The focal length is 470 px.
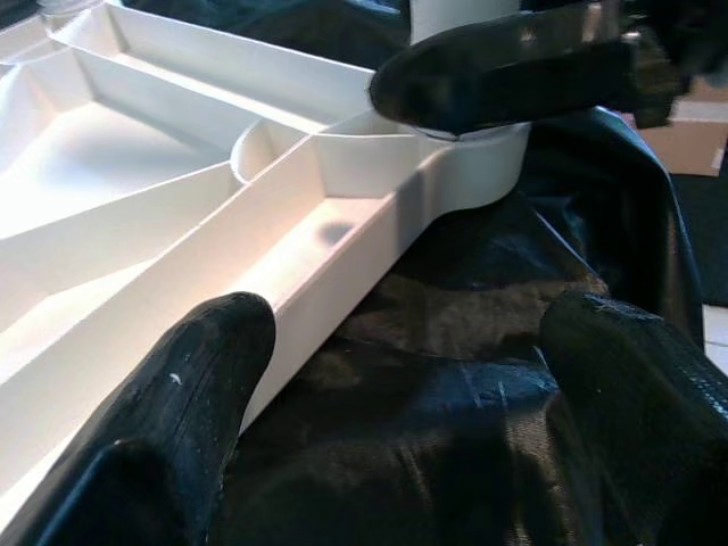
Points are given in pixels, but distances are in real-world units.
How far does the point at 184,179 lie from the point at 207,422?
121mm

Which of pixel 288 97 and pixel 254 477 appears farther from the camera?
pixel 288 97

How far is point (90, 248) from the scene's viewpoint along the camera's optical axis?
16.4 cm

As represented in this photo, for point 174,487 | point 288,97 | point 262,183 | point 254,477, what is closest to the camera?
point 174,487

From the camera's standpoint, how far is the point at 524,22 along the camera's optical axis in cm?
11.8

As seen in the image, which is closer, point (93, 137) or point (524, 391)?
point (524, 391)

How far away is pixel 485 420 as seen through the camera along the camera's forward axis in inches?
5.11

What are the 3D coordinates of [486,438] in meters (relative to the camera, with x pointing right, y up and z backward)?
(0.032, -0.045, -0.126)

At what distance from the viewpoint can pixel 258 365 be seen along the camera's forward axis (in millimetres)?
94

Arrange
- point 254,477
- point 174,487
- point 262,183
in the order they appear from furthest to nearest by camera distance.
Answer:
point 262,183
point 254,477
point 174,487

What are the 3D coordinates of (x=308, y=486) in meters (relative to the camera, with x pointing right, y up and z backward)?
(-0.016, -0.056, -0.123)

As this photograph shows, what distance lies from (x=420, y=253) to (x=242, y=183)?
67 mm

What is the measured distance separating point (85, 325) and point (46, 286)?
6.0cm

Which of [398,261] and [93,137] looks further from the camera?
[93,137]

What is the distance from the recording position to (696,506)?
0.197 feet

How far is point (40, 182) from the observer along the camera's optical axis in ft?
0.721

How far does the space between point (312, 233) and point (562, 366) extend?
0.351ft

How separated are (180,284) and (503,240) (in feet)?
0.369

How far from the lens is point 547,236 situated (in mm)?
171

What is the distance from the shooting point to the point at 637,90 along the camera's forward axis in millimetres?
126

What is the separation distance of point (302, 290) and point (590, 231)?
11.1 cm

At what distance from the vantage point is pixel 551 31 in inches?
4.62

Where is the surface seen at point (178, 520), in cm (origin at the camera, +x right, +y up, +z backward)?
(-2.5, -3.3, -6.2)
